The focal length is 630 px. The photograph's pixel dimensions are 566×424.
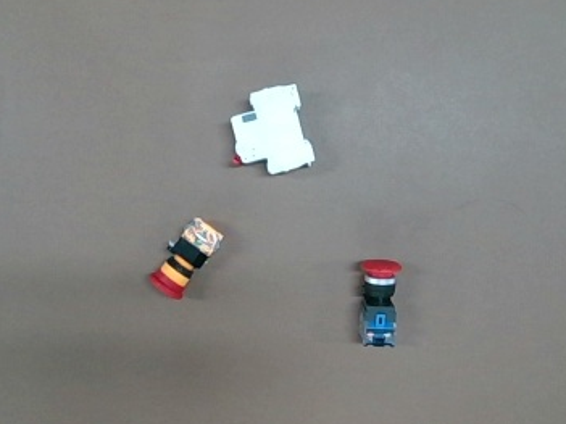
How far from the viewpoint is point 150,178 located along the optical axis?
613mm

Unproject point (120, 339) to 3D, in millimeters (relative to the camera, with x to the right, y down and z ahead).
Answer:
(-164, 128, 622)

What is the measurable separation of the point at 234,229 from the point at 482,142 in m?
0.255

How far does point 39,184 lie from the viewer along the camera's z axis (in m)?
0.614

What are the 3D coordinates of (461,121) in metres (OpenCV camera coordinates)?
(0.172, -0.087, 0.606)

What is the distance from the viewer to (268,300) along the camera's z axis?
618 millimetres

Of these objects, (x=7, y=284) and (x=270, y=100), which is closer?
(x=270, y=100)

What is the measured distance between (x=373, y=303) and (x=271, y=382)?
0.438 feet

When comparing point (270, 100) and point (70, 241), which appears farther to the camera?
point (70, 241)

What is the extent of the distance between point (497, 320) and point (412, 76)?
253 mm

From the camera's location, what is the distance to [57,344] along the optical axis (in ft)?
2.042

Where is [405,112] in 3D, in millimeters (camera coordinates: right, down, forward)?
(118, -97, 607)

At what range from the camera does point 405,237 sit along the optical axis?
0.613 meters

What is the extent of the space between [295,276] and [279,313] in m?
0.040

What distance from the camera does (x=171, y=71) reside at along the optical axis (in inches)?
23.90

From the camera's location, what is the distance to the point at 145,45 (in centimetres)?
60.6

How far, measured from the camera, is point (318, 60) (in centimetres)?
60.5

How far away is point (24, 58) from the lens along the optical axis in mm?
608

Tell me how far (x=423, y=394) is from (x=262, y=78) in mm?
350

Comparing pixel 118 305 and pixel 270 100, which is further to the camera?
pixel 118 305

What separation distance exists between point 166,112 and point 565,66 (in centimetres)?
38.7
